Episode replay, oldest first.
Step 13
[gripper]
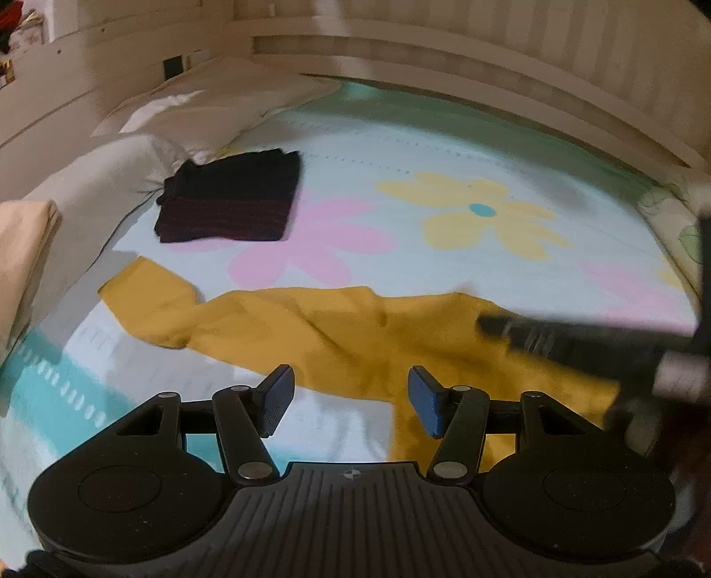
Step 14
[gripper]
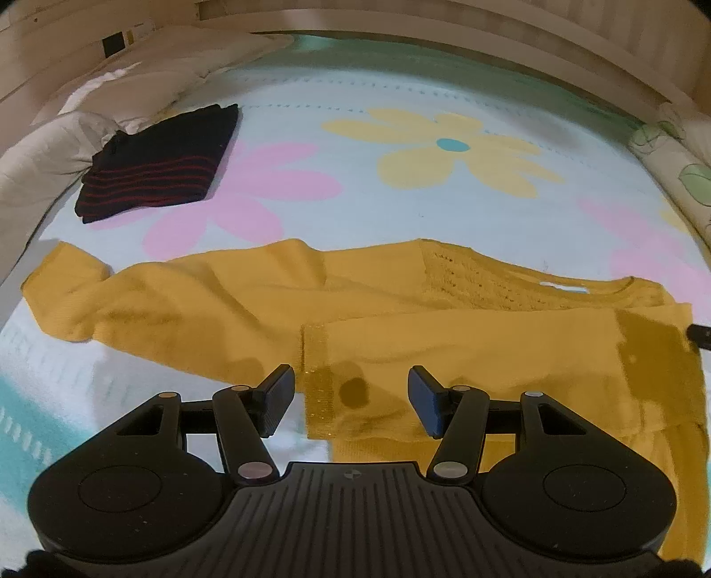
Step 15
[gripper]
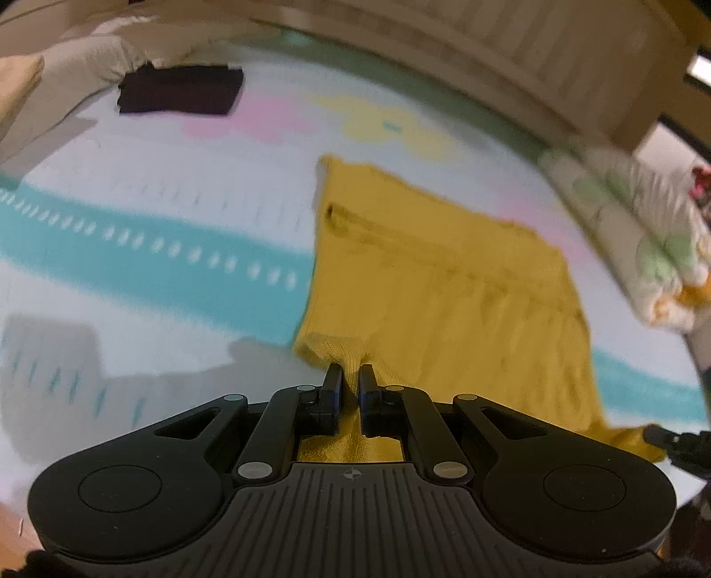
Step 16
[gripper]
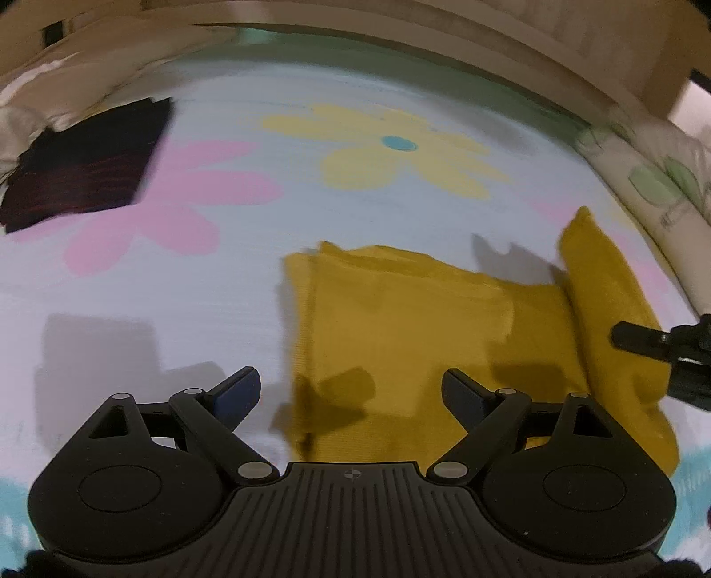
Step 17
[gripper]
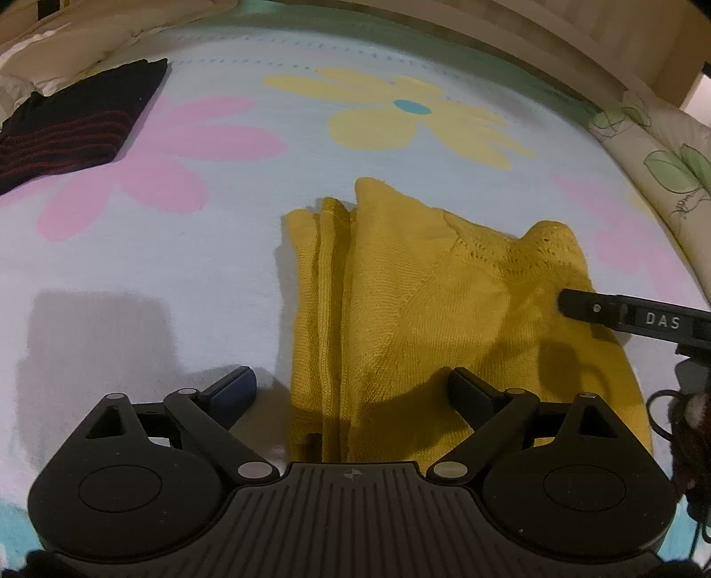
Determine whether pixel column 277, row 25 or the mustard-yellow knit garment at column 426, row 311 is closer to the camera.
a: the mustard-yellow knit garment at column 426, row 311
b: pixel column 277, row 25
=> a
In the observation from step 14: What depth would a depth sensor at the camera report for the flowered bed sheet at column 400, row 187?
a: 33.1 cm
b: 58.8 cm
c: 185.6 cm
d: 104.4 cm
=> a
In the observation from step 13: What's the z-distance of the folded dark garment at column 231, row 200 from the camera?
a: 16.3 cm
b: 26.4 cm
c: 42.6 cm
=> c
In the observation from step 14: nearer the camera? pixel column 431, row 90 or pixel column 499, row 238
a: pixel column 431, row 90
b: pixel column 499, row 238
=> b
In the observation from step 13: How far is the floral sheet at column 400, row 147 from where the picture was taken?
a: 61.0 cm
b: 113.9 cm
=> a
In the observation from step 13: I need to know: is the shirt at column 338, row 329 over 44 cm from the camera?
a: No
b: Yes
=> a
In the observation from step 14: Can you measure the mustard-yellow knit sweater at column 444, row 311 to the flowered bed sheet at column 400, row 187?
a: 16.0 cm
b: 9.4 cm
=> a
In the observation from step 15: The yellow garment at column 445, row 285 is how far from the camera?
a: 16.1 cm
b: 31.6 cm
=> b
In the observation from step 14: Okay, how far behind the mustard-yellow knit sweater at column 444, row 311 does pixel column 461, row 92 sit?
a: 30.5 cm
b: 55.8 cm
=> a
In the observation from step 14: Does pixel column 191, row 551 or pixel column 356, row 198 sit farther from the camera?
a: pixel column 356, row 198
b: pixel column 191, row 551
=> a
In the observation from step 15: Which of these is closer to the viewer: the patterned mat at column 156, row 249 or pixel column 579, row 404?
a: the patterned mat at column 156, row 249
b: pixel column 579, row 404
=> a
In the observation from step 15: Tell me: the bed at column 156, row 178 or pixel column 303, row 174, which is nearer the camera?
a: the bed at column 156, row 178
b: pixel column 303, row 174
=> a
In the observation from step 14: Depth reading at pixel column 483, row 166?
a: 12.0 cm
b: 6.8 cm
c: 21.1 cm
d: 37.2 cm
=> d
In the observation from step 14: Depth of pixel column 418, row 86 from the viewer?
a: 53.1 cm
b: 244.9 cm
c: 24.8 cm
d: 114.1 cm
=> a
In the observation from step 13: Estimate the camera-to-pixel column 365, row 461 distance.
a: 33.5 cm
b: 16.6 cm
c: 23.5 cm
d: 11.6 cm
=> c
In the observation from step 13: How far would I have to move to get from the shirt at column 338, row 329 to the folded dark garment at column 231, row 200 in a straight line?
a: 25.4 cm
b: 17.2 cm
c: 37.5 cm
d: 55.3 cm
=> a
